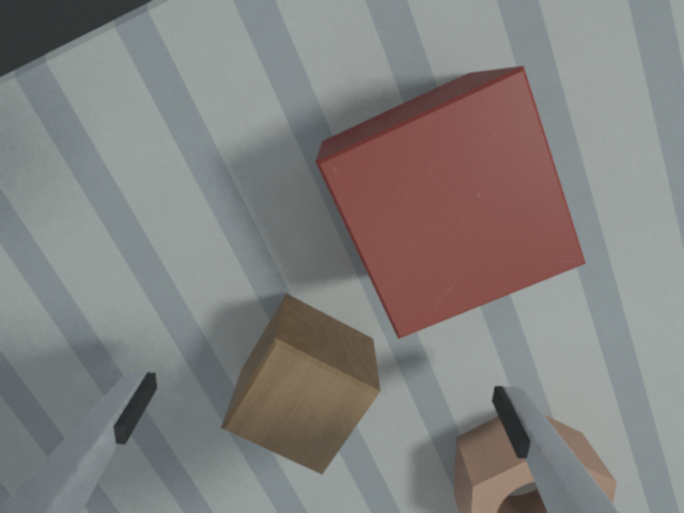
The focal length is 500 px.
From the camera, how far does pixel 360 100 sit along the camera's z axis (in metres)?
0.122

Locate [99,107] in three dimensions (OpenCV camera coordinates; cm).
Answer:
(-5.9, -3.6, 12.2)

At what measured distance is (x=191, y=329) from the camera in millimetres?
141

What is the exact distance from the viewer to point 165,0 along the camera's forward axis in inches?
4.53

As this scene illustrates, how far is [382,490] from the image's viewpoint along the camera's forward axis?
160 millimetres

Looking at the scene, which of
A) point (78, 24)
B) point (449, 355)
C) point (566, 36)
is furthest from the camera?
point (78, 24)

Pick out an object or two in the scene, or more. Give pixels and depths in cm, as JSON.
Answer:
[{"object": "nut", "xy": [502, 472], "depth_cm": 13.2}, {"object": "cube", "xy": [304, 386], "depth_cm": 11.5}]

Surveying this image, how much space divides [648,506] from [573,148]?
0.122 meters

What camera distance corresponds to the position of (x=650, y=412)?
0.495ft

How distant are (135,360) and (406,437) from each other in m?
0.084

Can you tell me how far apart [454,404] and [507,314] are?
0.032 m

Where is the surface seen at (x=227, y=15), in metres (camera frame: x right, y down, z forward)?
(-0.027, -0.056, 0.116)

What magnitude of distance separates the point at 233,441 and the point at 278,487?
22 mm

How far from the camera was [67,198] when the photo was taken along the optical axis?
12.9cm

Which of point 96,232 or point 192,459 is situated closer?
point 96,232

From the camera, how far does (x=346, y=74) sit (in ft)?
0.393

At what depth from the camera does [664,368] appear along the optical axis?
14.6 cm
